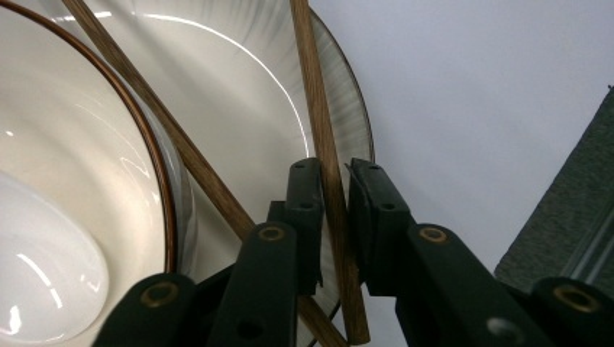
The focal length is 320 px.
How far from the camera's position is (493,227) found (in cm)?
14.5

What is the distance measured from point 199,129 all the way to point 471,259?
10.8cm

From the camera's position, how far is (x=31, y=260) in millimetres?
101

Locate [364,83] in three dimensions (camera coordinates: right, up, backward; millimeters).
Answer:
(27, 42, -146)

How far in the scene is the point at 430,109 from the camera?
0.148 metres

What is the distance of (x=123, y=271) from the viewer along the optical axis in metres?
0.112

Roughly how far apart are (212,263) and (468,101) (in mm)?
137

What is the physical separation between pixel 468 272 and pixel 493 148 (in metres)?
0.110

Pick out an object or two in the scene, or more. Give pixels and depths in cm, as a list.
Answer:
- plate (246, 80): 12.9 cm

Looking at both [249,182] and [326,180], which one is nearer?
[326,180]

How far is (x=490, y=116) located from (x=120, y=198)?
16.4cm

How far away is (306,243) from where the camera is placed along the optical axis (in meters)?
0.075

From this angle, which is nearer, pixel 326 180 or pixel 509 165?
pixel 326 180

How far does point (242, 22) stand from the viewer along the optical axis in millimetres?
126

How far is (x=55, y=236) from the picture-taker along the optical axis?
0.101 meters

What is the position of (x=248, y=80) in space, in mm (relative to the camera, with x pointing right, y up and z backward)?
(-24, 38, -129)

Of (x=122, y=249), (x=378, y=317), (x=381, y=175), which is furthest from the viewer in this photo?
(x=378, y=317)

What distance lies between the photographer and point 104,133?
10.8 cm
